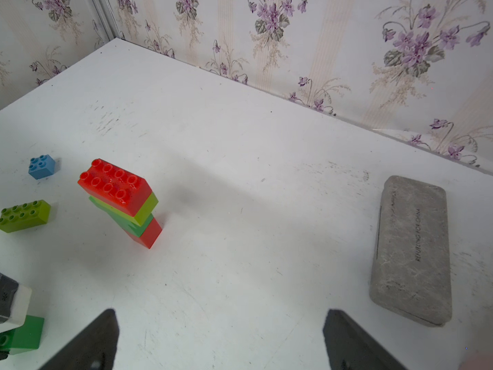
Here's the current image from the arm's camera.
Is the pixel column number of the lime brick at [22, 216] lower than that of the image's centre column?
yes

Would someone who claims the lime brick at [22, 216] lies left of the image centre be mistaken?
no

Viewing the camera frame through a mirror by mistake, on which side of the gripper would the grey block at [411, 273] seem to be, right or left?
left

